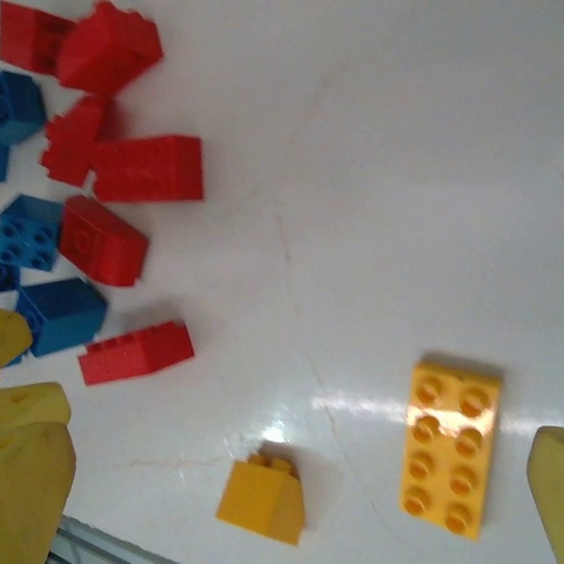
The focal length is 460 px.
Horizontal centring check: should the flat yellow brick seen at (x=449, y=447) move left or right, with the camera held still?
Left.
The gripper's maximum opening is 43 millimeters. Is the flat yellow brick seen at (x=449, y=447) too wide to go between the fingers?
No.
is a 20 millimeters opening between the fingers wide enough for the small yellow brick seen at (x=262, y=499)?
No.
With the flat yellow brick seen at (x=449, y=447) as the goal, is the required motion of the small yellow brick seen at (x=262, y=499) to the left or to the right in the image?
Right.
